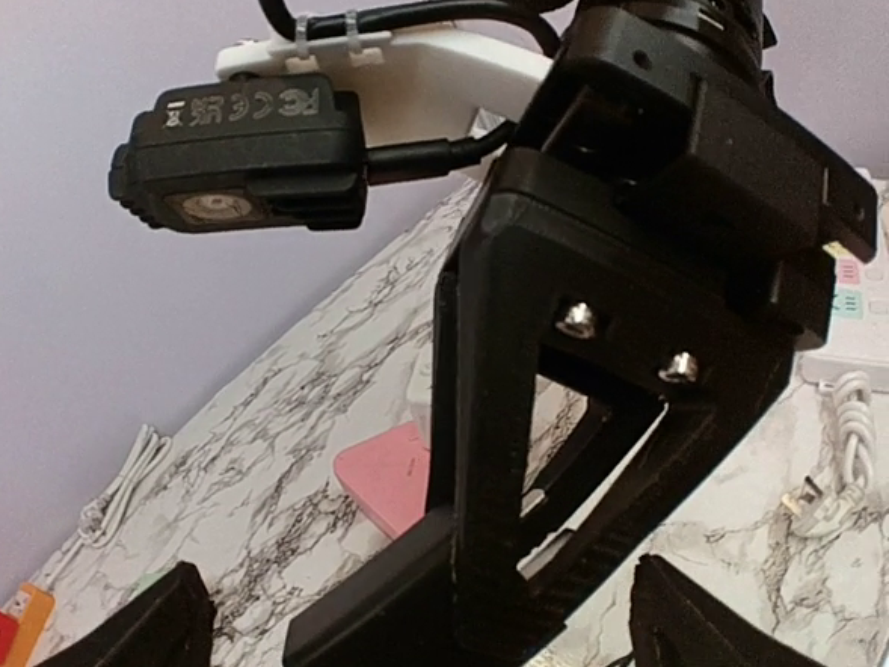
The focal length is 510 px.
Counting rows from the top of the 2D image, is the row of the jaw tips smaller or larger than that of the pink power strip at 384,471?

larger

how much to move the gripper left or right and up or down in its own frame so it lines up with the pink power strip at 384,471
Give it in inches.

left by 1.0 inches, down by 6.1 inches

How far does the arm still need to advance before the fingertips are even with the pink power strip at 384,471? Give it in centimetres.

22.2 centimetres

